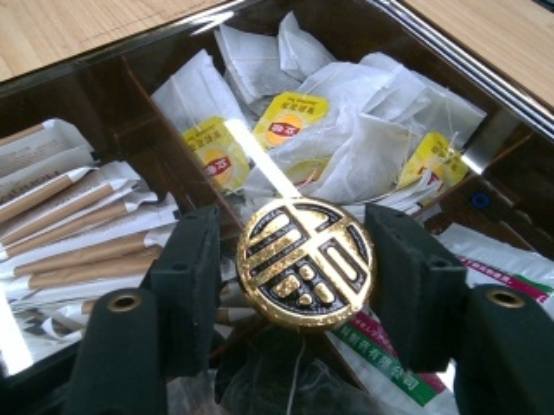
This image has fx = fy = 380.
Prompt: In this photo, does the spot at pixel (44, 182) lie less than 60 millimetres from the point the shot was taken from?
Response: No

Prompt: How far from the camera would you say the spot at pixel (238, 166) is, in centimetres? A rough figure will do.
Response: About 16 centimetres

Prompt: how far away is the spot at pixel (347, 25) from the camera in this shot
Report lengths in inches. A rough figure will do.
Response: About 8 inches

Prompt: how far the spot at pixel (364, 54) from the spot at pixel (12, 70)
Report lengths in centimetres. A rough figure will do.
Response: About 21 centimetres

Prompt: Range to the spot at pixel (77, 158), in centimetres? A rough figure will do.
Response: About 15 centimetres

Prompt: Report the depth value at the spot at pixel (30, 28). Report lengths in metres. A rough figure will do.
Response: About 0.24 metres

